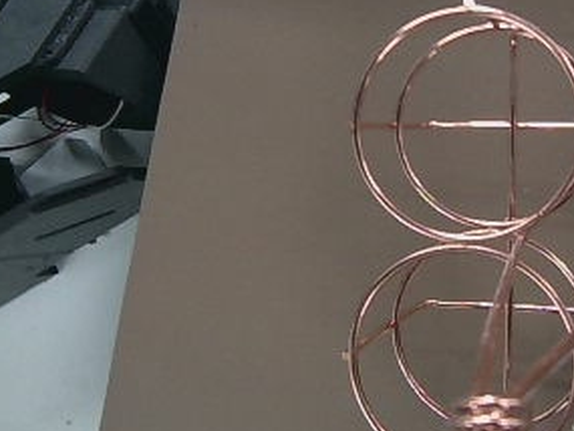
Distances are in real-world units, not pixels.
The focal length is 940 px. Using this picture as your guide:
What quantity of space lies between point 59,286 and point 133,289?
6.44 inches

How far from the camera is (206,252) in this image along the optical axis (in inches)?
22.65

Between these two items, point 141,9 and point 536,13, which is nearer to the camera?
point 536,13

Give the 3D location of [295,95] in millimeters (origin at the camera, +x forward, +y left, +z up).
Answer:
(550, -5, 70)

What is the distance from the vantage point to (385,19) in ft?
1.730

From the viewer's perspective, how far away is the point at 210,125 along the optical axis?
1.877ft

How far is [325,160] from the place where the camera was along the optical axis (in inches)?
21.42

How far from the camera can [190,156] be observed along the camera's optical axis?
57.8 cm

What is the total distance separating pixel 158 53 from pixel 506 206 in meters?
0.254

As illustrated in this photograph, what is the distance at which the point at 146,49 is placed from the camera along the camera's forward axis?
0.607 metres

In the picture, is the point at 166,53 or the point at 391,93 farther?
the point at 166,53

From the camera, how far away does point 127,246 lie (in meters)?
0.715

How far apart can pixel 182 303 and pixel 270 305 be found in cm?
5.8

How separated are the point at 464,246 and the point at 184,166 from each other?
18.1 centimetres

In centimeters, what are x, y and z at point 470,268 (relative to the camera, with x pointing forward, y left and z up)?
(51.4, -10.1, -3.0)

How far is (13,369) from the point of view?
2.488 ft

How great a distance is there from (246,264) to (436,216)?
0.392ft

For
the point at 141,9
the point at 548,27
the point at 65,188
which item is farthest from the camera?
the point at 141,9

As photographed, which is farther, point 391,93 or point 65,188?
point 65,188

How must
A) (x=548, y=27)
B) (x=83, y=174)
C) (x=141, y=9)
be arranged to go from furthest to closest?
(x=83, y=174), (x=141, y=9), (x=548, y=27)

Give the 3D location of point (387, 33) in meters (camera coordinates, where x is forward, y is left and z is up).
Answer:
(0.527, -0.057, 0.104)

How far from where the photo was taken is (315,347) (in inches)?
21.63

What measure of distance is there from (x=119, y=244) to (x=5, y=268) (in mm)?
90
